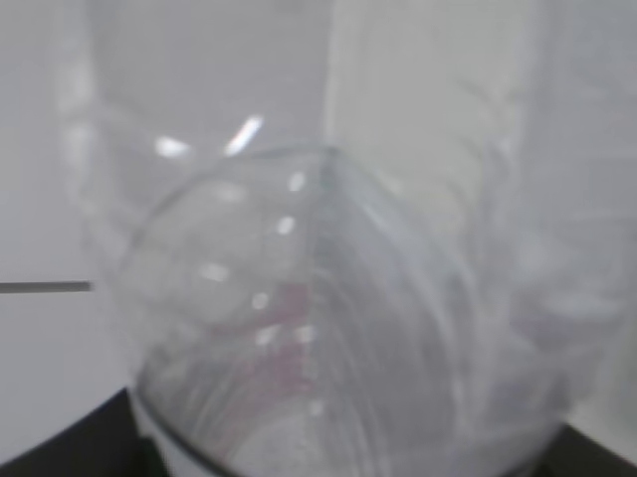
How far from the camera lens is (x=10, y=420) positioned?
32.3 cm

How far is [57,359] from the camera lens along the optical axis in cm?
33.5

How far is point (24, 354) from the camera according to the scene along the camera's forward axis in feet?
1.09
